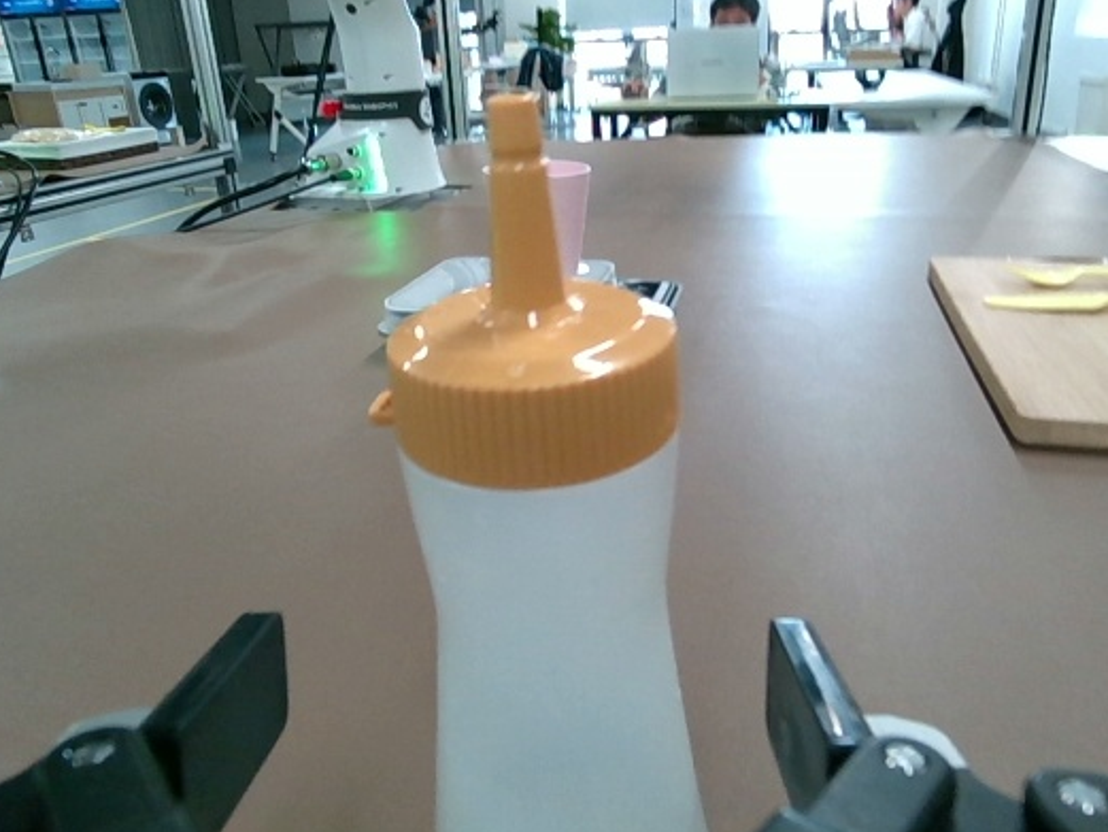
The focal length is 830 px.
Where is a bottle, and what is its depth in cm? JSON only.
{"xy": [545, 611], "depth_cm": 14.3}
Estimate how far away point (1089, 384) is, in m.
0.456
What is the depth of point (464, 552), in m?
0.142
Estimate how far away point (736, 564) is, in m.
0.338
